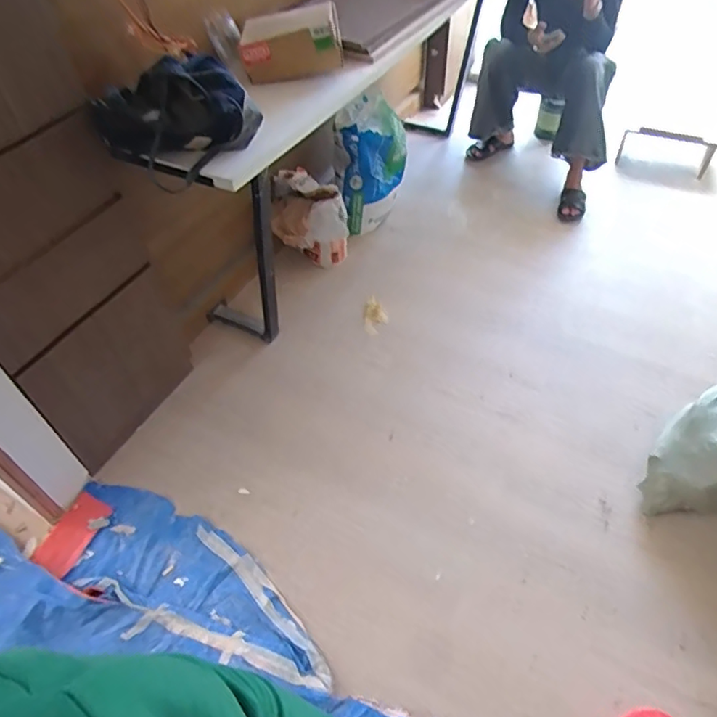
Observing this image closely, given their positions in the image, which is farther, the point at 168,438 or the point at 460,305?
the point at 460,305

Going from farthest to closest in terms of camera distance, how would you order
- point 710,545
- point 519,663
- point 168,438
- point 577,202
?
point 577,202 → point 168,438 → point 710,545 → point 519,663

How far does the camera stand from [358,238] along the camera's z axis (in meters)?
2.24

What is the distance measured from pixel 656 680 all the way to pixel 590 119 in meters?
1.94

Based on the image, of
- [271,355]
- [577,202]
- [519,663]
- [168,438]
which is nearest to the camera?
[519,663]

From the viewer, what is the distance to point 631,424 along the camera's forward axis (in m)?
1.68

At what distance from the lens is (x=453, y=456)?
163.1cm

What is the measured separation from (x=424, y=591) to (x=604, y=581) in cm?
47.2

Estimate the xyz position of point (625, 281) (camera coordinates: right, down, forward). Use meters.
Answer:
(0.991, -0.285, 2.037)

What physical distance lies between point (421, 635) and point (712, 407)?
3.155 ft

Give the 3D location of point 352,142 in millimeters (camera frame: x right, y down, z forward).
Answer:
(-23, -794, 2016)

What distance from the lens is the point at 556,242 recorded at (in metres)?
2.24

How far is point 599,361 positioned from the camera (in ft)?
6.01

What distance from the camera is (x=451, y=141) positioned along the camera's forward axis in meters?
2.70

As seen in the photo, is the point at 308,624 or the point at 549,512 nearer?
the point at 308,624

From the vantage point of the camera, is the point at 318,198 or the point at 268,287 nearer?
the point at 268,287

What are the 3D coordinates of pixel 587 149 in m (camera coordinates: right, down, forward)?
(0.942, -0.858, 2.254)

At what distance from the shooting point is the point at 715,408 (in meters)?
1.44

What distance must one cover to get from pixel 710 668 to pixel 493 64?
7.490 ft

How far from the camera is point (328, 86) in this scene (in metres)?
1.54

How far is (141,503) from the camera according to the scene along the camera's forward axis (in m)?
1.62

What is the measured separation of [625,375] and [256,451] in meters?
1.22

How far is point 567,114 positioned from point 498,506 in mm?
1671
